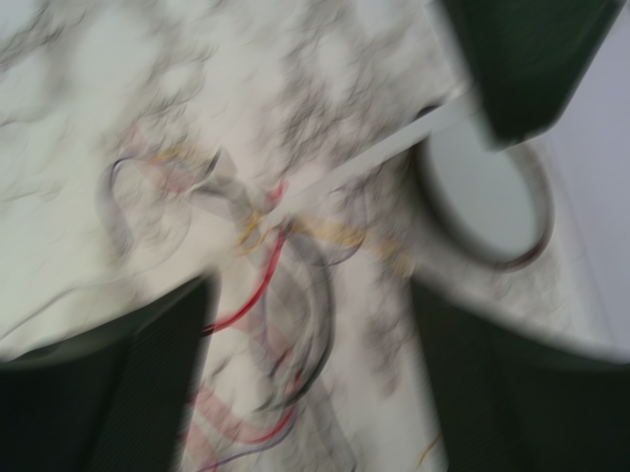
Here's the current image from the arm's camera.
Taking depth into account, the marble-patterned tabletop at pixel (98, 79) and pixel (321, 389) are 29.3 cm apart.
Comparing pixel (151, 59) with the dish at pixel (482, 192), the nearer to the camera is pixel (151, 59).
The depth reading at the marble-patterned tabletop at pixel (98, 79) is 29.7 cm.
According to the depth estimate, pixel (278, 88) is 37.5 cm from the camera.
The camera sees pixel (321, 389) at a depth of 28.5 cm.
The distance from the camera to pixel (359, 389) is 29.9 cm.
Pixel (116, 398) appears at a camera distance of 7.6 cm.
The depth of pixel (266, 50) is 38.7 cm.
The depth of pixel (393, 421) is 30.1 cm.
